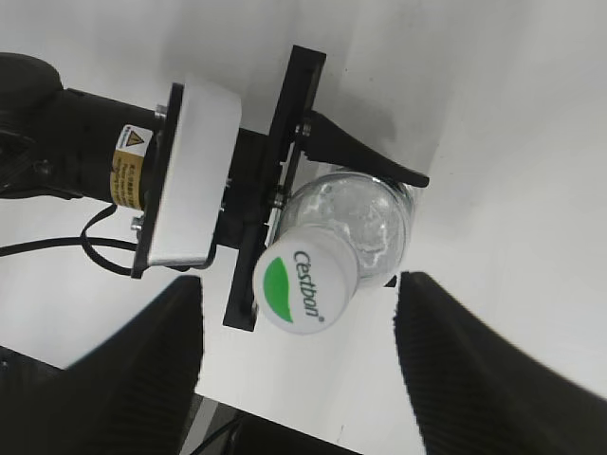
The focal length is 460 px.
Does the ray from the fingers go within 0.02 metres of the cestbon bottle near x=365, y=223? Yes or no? no
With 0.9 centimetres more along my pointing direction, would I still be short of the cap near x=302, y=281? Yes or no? yes
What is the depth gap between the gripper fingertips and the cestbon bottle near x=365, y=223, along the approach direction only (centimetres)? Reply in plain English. The forward distance from the fingertips along the approach axis to the cestbon bottle near x=365, y=223 is 7.9 centimetres.
